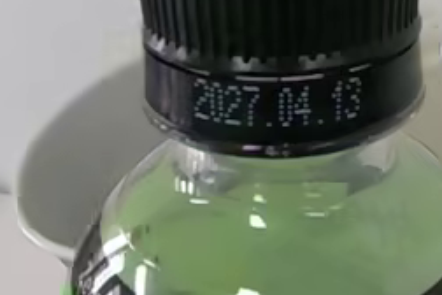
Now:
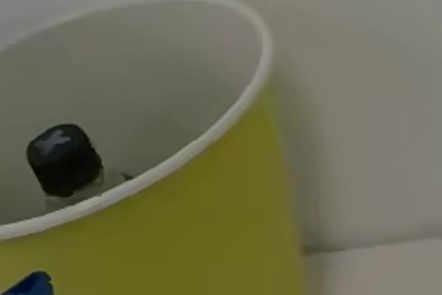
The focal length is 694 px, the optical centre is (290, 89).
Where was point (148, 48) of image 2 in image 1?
out of view
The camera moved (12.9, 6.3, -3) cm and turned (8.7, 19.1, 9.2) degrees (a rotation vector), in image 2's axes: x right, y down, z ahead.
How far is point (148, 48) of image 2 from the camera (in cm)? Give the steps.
Same point in image 1: out of view, so can't triangulate
Depth ~ 43.0 cm
